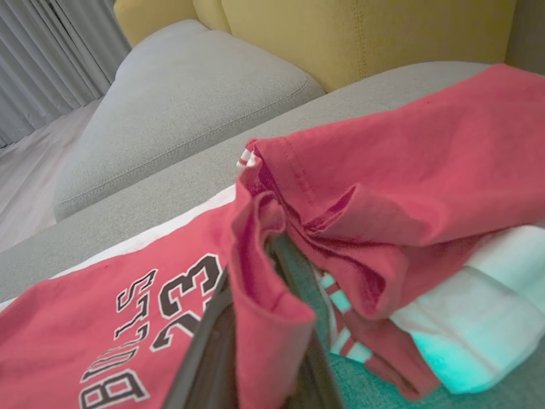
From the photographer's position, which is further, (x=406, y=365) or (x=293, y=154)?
(x=293, y=154)

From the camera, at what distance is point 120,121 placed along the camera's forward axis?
0.57m

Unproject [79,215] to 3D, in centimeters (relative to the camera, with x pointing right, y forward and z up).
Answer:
(-22.2, 30.5, -1.2)

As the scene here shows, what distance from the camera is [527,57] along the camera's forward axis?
19.91 inches

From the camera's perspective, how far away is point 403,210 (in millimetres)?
112

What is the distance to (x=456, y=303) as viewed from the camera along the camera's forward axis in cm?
10.7

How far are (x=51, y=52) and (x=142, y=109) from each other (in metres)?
3.21

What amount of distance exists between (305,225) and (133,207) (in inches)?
7.83

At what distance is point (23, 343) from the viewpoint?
5.06 inches

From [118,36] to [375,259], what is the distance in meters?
3.65

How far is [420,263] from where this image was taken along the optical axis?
0.12 m

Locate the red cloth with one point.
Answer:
(264, 318)

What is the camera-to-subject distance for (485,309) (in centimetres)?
10.2

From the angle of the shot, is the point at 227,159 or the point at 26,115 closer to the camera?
the point at 227,159

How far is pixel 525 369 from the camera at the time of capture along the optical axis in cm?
9.7

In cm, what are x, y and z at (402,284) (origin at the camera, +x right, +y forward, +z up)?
(5.2, 11.3, -3.2)

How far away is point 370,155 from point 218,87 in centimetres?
45.3

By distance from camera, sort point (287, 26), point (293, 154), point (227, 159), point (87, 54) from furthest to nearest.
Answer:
point (87, 54) > point (287, 26) > point (227, 159) > point (293, 154)
